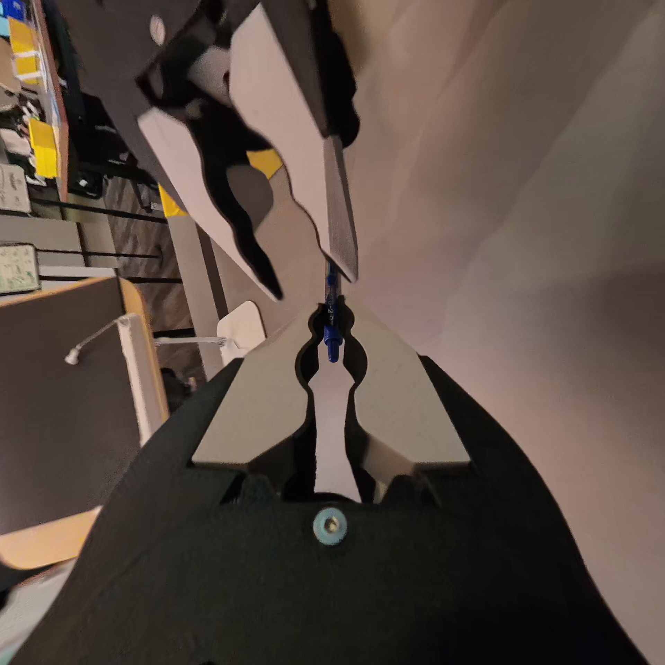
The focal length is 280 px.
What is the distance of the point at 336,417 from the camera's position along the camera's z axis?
363 millimetres

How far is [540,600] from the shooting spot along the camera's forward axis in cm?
4.1

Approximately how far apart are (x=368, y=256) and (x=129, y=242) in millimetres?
4455

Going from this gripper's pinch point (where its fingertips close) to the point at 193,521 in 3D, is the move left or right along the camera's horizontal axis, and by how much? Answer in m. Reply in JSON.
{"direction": "left", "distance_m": 0.025}

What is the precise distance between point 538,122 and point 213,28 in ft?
0.677

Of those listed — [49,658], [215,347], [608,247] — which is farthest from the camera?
[215,347]

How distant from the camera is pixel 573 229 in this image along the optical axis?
0.184 m

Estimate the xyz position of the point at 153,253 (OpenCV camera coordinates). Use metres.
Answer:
(-1.933, -0.853, 3.008)

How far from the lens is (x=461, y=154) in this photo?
0.224 meters

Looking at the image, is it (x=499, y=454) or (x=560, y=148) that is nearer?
(x=499, y=454)

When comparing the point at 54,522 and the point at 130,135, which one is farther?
the point at 54,522

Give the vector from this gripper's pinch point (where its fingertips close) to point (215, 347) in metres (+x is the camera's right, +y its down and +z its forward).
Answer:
(-0.247, 0.047, 0.438)

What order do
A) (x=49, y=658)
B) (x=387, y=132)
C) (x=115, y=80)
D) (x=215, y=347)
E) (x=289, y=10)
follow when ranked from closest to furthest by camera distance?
(x=49, y=658) < (x=289, y=10) < (x=115, y=80) < (x=387, y=132) < (x=215, y=347)

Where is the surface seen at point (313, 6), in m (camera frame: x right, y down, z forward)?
(-0.006, -0.102, 0.087)

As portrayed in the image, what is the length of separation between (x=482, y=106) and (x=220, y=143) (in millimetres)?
200

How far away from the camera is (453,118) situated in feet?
0.735

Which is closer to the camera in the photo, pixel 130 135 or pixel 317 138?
pixel 317 138

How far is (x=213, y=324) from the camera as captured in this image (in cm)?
58.4

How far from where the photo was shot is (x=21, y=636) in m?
2.402

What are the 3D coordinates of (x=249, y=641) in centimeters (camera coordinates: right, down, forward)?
(-1.1, 4.2, 3.8)

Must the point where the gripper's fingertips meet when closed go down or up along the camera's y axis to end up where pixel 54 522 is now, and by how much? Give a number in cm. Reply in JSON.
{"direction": "down", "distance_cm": 25.1}

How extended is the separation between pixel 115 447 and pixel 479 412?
0.435 m

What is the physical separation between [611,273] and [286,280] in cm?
33.0

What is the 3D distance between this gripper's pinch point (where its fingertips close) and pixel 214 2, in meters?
0.118

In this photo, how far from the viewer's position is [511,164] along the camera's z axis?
0.664 feet

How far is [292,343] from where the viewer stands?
0.332ft

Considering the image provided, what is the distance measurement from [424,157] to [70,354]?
0.462m
